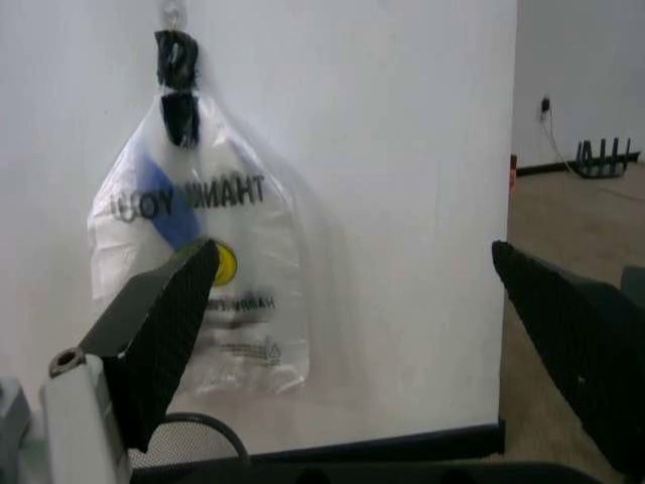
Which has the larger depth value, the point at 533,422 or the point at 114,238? point at 533,422
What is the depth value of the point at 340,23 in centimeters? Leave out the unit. 47.4
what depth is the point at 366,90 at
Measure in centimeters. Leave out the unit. 49.3
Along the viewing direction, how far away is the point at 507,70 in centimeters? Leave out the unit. 48.8
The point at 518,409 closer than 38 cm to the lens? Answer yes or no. no
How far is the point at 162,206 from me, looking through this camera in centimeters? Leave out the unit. 48.7
